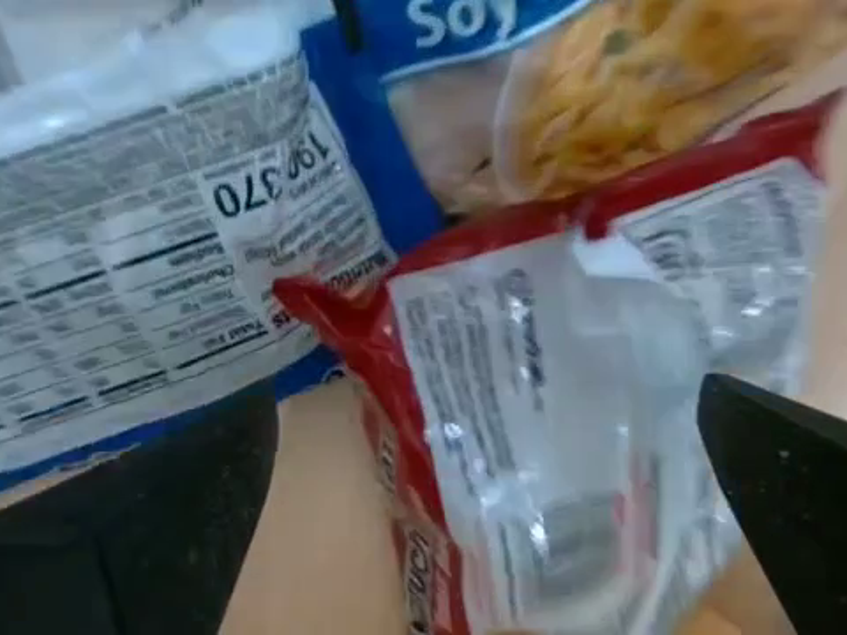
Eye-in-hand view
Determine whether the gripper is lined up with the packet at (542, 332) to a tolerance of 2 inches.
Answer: Yes
